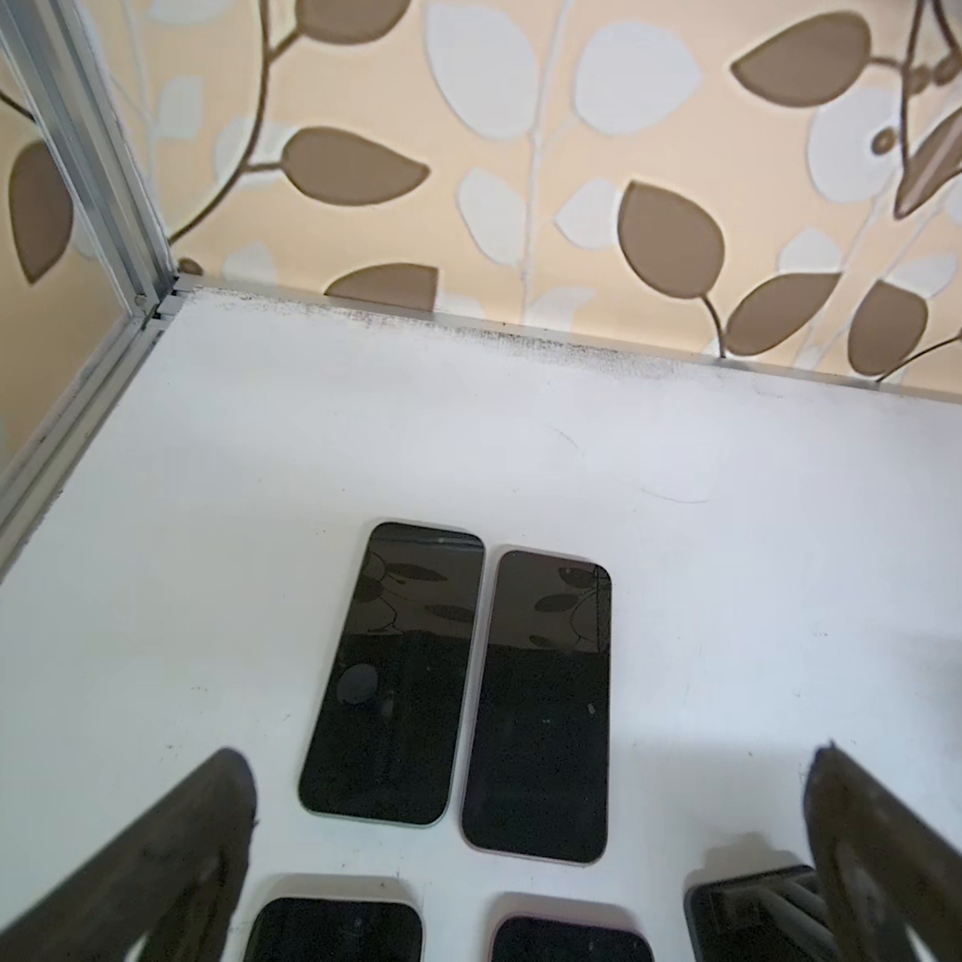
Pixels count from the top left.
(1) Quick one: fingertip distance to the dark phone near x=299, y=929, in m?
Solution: 0.209 m
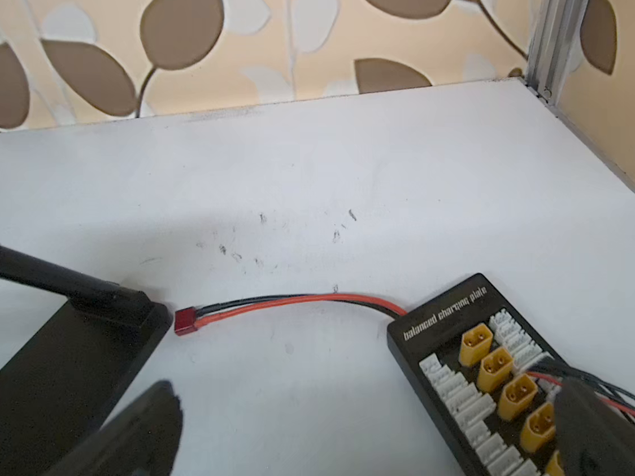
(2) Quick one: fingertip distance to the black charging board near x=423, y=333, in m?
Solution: 0.114 m
